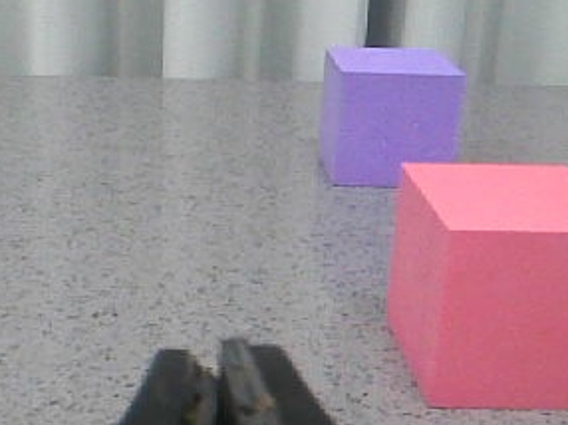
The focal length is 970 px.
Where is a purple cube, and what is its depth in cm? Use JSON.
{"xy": [392, 100], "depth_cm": 48.2}
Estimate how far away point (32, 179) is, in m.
0.490
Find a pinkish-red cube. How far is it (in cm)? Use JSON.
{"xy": [519, 263], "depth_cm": 28.8}
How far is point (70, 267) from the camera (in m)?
0.393
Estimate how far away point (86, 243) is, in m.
0.417
